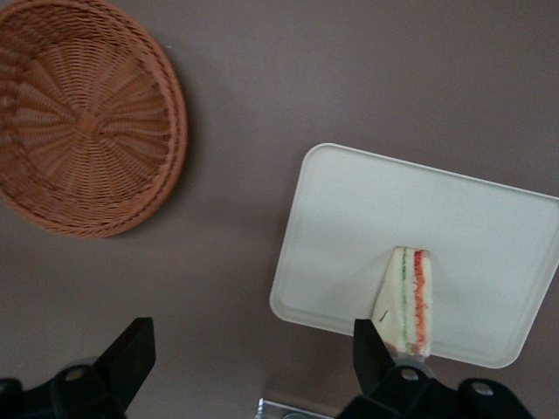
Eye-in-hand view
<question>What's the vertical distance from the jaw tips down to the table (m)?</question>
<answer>0.322</answer>
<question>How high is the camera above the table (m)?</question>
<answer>0.470</answer>
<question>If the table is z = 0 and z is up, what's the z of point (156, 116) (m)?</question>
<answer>0.017</answer>
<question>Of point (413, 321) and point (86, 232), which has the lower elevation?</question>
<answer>point (86, 232)</answer>
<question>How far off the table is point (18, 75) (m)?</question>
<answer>0.018</answer>
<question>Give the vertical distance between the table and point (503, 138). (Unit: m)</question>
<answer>0.000</answer>
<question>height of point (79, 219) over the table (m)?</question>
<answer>0.039</answer>
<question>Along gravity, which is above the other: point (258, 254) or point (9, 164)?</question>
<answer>point (9, 164)</answer>
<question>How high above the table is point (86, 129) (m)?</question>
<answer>0.016</answer>
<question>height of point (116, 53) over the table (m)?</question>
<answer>0.016</answer>
